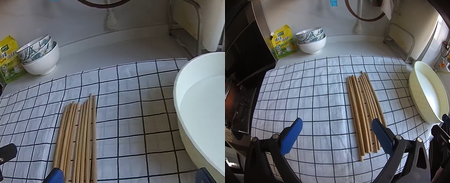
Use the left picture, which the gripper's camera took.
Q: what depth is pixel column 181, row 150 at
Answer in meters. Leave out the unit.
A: 0.230
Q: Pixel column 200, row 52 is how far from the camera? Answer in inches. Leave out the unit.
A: 13.6
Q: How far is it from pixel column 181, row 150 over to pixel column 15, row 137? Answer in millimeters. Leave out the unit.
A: 374
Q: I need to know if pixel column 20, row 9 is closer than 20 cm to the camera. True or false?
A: false
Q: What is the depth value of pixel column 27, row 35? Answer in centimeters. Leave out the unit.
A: 51.8
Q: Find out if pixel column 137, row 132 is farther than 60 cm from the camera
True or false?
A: false
